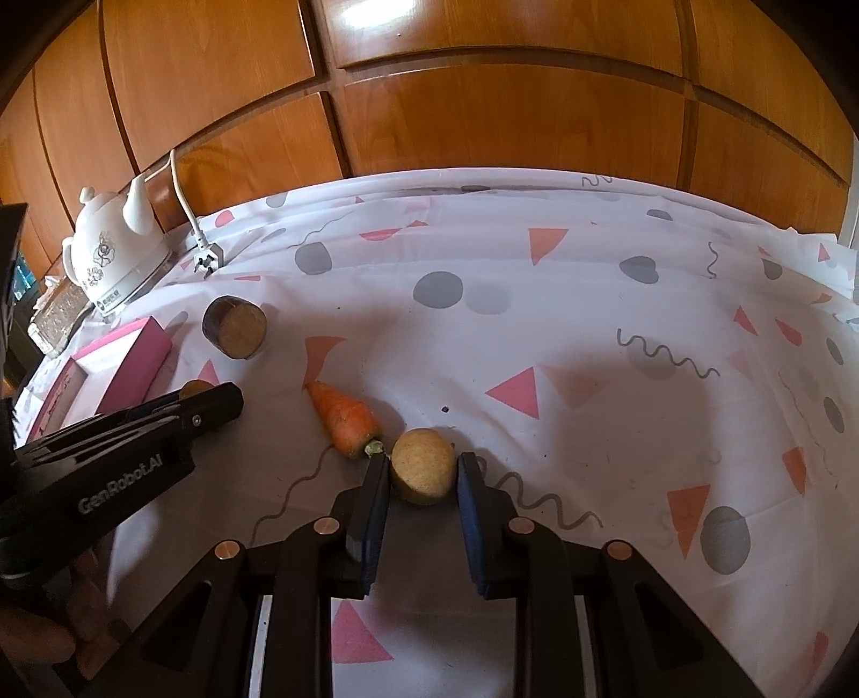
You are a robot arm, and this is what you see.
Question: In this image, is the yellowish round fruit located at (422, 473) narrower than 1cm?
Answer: No.

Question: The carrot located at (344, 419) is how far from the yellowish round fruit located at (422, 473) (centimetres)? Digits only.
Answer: 3.9

